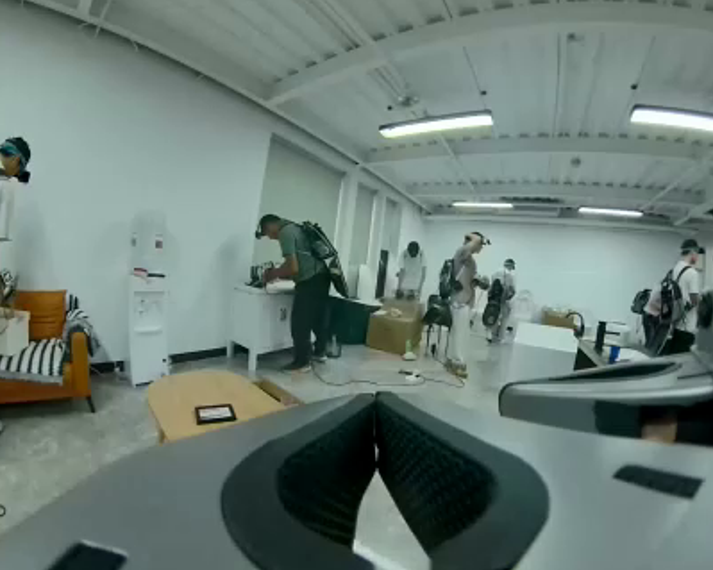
Input: Estimate how far from the lens the spot at pixel (x=267, y=315) is. (Unit: meters) Number only.
Output: 2.50
Input: The table near (x=215, y=402) vs the spot at pixel (x=401, y=295): is the first one farther from the camera? Yes or no?
Output: no
Input: The spot at pixel (x=193, y=281) — depth? (Unit: meters) Number only.
Output: 2.31
